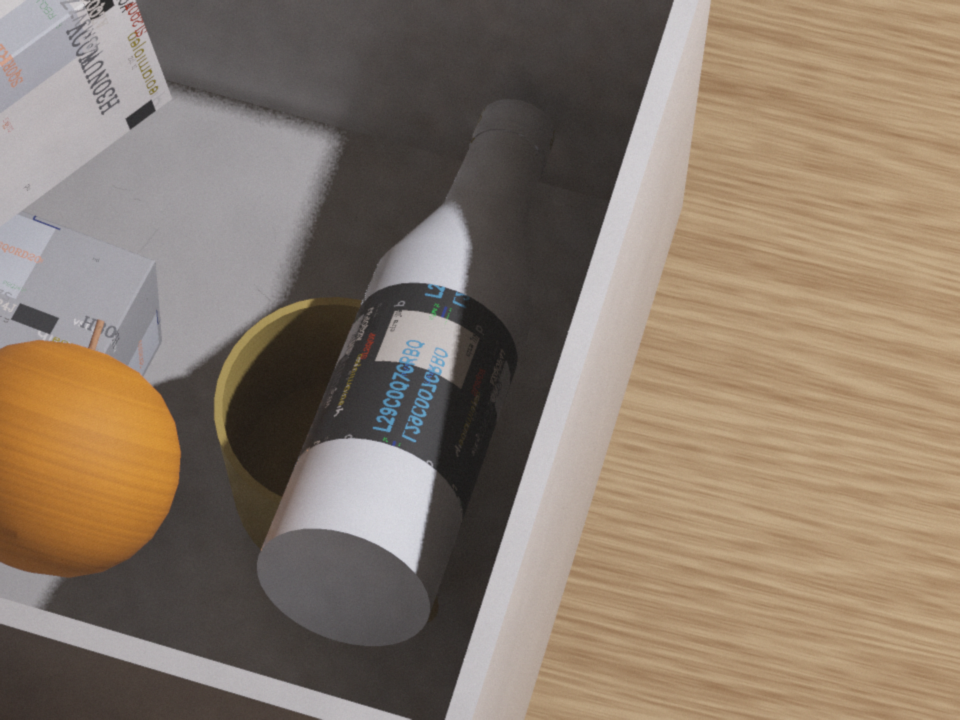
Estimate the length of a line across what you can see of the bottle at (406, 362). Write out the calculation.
Actual span ≈ 5.9 cm
Edges: (346, 341), (505, 397)
Span in the image = sqrt((505 - 346)^2 + (397 - 341)^2) = 169 px
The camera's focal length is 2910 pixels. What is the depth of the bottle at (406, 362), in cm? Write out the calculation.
Depth = focal length * actual span / span in the image = 2910 * 5.9 / 169 = 101.6 cm
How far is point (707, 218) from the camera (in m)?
1.19
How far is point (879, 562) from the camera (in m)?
1.13
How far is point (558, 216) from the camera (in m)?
1.19
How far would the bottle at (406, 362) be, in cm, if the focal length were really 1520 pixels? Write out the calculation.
Depth = focal length * actual span / span in the image = 1520 * 5.9 / 169 = 53.1 cm
